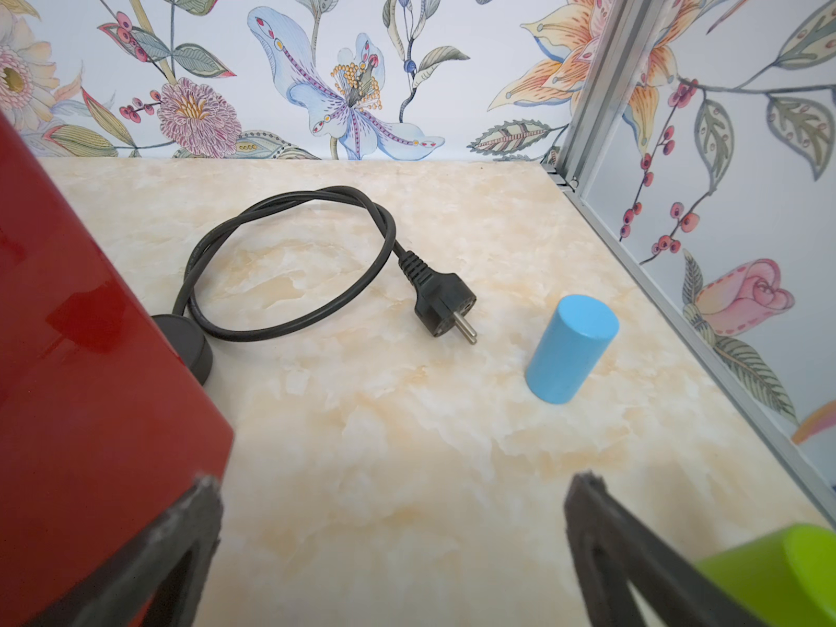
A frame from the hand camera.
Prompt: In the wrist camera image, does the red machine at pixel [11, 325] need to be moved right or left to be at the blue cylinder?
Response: Right.

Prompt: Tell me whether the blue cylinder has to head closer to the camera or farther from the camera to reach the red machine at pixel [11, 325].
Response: Closer.

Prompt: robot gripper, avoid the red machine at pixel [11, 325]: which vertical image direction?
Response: Down.

